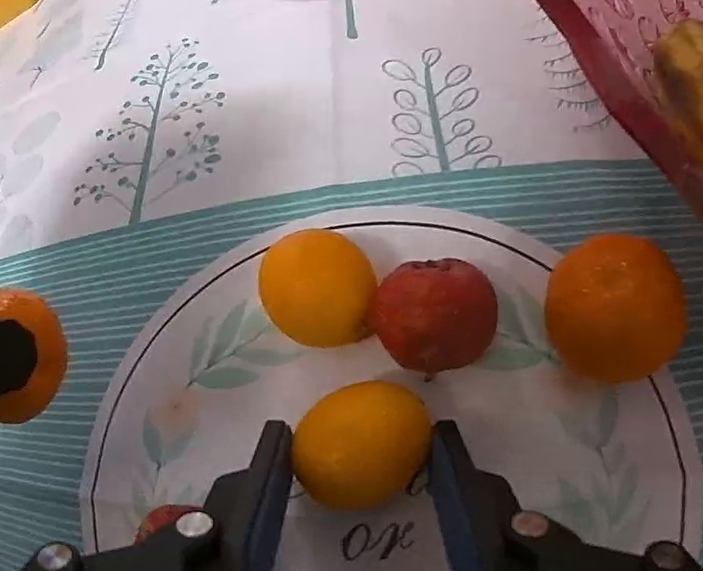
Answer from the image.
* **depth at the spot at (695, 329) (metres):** 0.122
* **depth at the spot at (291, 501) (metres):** 0.129
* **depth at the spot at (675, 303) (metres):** 0.097
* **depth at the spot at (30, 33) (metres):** 0.333
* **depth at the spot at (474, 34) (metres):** 0.190
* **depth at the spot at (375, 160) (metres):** 0.171
